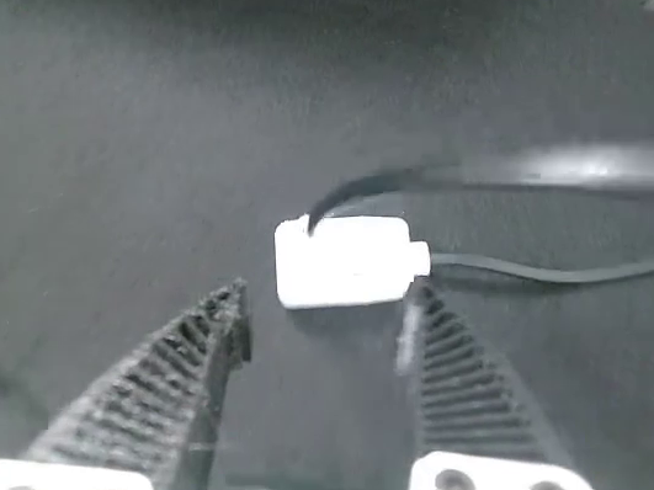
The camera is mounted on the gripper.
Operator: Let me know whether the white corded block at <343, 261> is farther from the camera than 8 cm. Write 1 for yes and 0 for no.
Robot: 1
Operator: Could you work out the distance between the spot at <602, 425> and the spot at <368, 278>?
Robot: Around 10 cm
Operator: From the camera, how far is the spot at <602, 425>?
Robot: Around 21 cm
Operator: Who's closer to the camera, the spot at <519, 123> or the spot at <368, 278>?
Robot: The spot at <368, 278>
